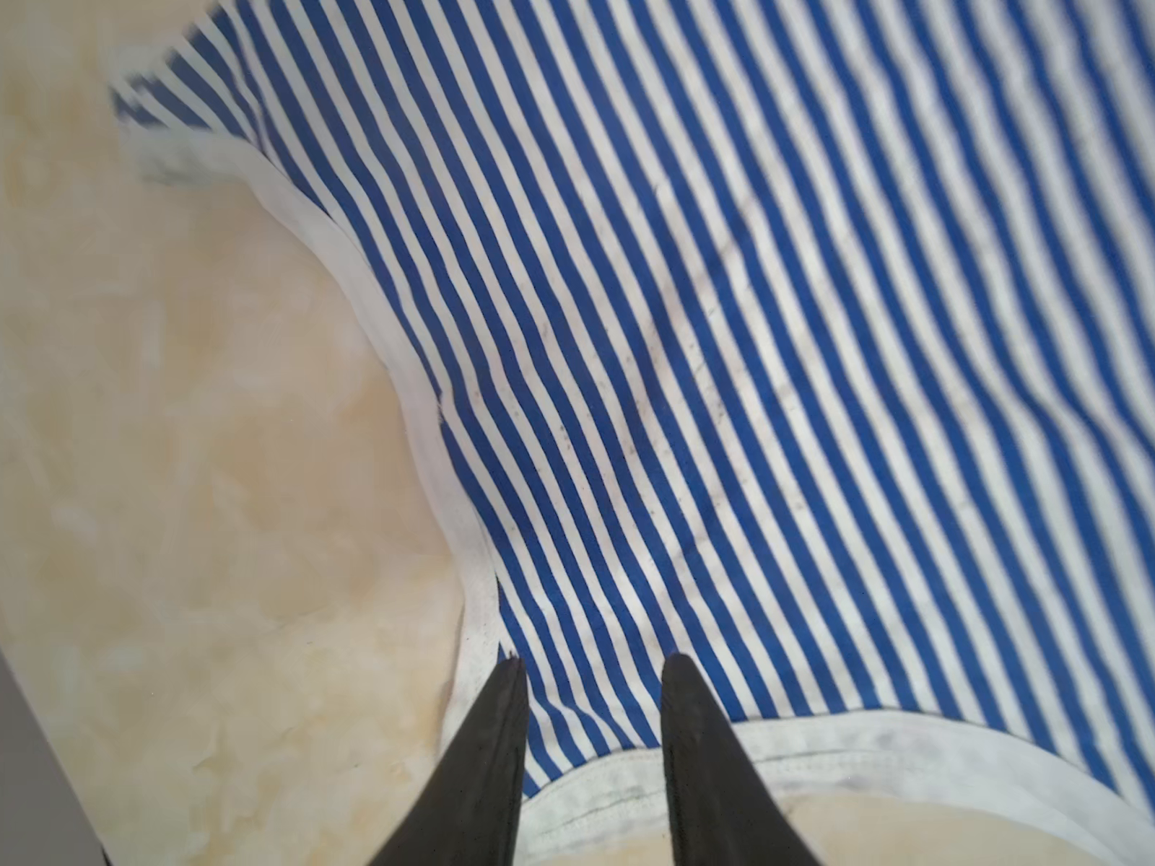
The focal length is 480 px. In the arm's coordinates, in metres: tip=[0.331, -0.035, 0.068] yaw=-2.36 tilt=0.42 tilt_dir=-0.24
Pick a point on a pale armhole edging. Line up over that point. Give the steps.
Pale armhole edging: at (910, 755)
Spot straight below the gripper: (623, 570)
Gap right in the image: about 0.085 m
Gap up in the image: about -0.046 m
Image right, in the arm's axes = (cos(yaw), sin(yaw)) = (cos(-2.36), sin(-2.36)) = (-0.710, -0.704)
Image up, in the arm's axes = (-sin(yaw), cos(yaw)) = (0.704, -0.710)
Move = gap right * image right + gap up * image up = 0.085 * (-0.710, -0.704) + (-0.046) * (0.704, -0.710) = (-0.093, -0.027) m
Target = tip + move = (0.331, -0.035) + (-0.093, -0.027) = (0.238, -0.062) m
Length of the move = sqrt((-0.093)^2 + (-0.027)^2) = 0.097 m
Lined up before the move (within 0.02 m)? 0.097 >= 0.02, so no
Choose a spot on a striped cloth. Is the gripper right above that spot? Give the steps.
Striped cloth: at (824, 281)
Spot straight below the gripper: (623, 570)
Gap right in the image: about 0.054 m
Gap up in the image: about 0.082 m
Image right, in the arm's axes = (cos(yaw), sin(yaw)) = (cos(-2.36), sin(-2.36)) = (-0.710, -0.704)
Image up, in the arm's axes = (-sin(yaw), cos(yaw)) = (0.704, -0.710)
Move = gap right * image right + gap up * image up = 0.054 * (-0.710, -0.704) + 0.082 * (0.704, -0.710) = (0.019, -0.096) m
Target = tip + move = (0.331, -0.035) + (0.019, -0.096) = (0.350, -0.131) m
Length of the move = sqrt(0.019^2 + (-0.096)^2) = 0.098 m
Lined up (within 0.02 m)? 0.098 >= 0.02, so no
